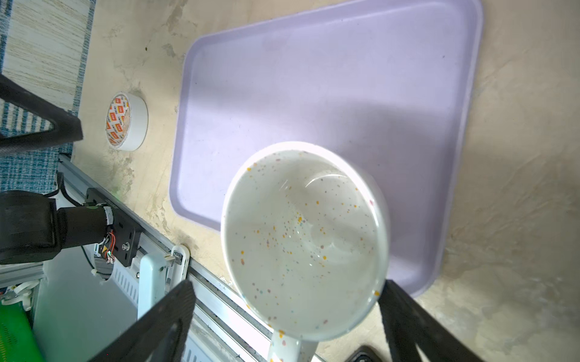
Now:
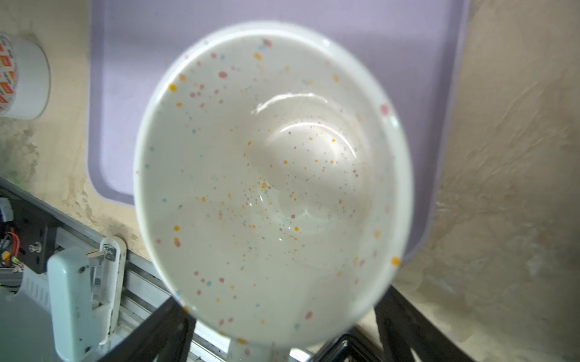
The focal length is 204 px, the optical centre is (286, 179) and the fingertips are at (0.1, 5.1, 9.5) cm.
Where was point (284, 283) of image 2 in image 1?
[309, 300]
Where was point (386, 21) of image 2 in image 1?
[403, 97]
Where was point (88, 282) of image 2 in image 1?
[164, 279]
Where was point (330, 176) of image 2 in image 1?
[353, 217]
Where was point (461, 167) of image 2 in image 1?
[470, 220]
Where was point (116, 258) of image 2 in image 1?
[182, 262]
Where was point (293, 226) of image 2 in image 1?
[322, 255]
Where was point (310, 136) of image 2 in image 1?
[337, 183]
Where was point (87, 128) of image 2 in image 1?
[171, 162]
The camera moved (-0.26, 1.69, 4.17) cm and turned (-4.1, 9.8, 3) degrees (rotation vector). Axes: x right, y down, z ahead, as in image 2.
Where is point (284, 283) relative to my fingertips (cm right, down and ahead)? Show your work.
Match in image 1: (309, 300)
Lens distortion: small
Without the rotation = (309, 300) rotated by (4.1, -9.8, -3) degrees = (279, 280)
Disparity in x = 279 - 284 = -5 px, too small to triangulate
Depth by eye ≈ 8.6 cm
Right of the camera ≈ -0.1 cm
Down from the camera ≈ 4.1 cm
From the fingertips = (right, down, depth) - fingertips = (-0.1, 4.1, 8.6) - (0.1, 5.1, 9.5) = (-0.2, -1.0, -0.9) cm
Would closing now pinch that exact spot? maybe
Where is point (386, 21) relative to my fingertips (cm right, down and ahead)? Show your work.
Match in image 1: (403, 97)
Lens distortion: small
Without the rotation = (403, 97) rotated by (4.1, -9.8, -3) degrees = (359, 82)
Disparity in y = 82 - 21 = 61 px
Pixels from centre = 82 - 179 = -97 px
Depth = (focal length × move down - pixels from centre × move ahead) / disparity = (204 × 1.69 - (-97) × 4.17) / 61 = (344.76 - (-404.49)) / 61 = 749.25 / 61 = 12.3 cm
Right of the camera ≈ 6.1 cm
Down from the camera ≈ -8.9 cm
From the fingertips = (right, down, depth) - fingertips = (6.1, -8.9, 12.3) - (0.1, 5.1, 9.5) = (6.0, -14.0, 2.8) cm
Would closing now pinch that exact spot? no
